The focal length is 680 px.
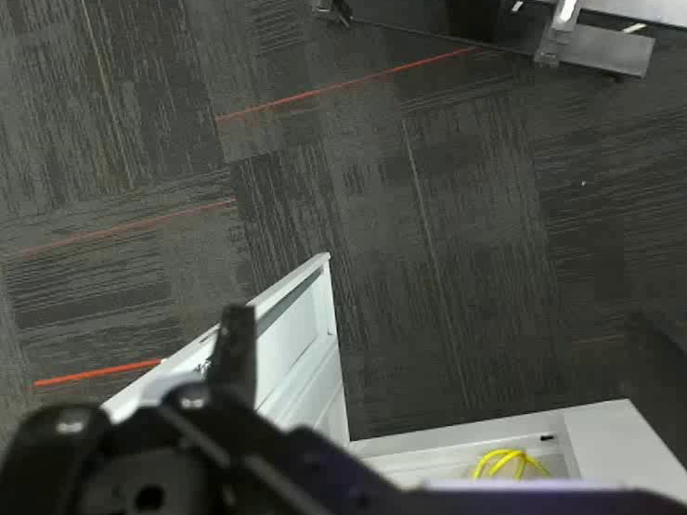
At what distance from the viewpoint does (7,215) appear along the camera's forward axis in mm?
1659

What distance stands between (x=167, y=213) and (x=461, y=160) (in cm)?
68.4

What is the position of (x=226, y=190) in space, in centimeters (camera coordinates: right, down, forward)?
(-26.8, -15.4, 155.0)

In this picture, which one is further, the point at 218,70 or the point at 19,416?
the point at 19,416

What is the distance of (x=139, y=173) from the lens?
5.183 feet

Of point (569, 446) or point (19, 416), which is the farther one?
point (19, 416)

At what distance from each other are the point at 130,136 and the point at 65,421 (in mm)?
1563

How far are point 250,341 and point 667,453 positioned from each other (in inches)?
46.15

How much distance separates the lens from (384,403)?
5.124ft

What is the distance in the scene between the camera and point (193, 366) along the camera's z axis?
0.690 meters

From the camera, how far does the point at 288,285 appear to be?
3.584 ft

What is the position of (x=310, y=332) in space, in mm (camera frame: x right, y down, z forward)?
(-62, 139, 1255)

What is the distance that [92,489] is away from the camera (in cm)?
9.8

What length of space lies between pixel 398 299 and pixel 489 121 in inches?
16.78

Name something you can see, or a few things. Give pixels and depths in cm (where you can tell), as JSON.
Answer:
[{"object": "open door", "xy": [299, 342], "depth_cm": 115.7}, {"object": "yellow cable", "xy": [509, 462]}]

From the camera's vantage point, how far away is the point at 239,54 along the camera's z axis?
4.868ft

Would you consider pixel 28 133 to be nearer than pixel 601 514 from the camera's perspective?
No

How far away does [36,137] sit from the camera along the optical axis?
1.609m
